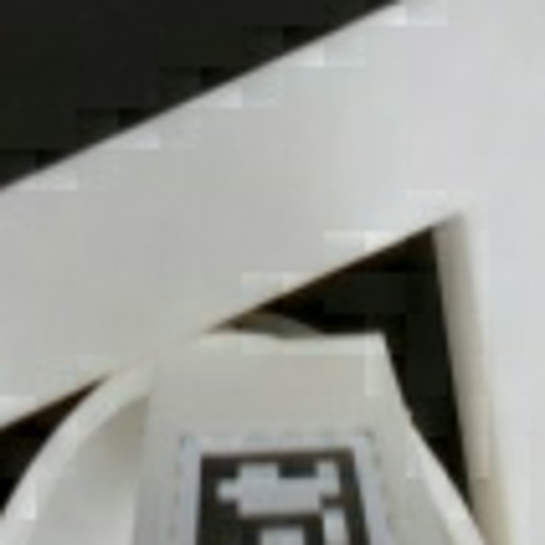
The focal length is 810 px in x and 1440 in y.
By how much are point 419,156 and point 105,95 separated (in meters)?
0.063

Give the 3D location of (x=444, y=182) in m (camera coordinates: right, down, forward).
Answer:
(0.027, -0.008, 0.128)

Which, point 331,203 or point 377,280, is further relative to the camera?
point 377,280

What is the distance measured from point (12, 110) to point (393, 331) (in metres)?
0.078

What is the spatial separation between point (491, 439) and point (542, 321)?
13 millimetres

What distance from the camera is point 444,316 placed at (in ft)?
0.521

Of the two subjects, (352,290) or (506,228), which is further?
(352,290)

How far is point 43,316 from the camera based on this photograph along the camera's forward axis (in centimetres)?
12.8

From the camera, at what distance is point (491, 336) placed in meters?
0.130

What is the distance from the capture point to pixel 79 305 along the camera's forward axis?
0.128 metres

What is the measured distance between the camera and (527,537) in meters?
0.131

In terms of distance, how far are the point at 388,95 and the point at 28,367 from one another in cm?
6.2

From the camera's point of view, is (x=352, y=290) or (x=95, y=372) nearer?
(x=95, y=372)

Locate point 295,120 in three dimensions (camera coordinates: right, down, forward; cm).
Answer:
(0.4, -1.3, 12.7)

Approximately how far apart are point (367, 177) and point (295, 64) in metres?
0.015

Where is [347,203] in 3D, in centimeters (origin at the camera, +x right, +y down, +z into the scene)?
(1.2, -0.6, 12.8)

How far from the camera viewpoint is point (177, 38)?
6.15 inches

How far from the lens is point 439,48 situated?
5.01 inches

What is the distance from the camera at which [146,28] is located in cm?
15.6

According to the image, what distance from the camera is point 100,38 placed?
0.156m
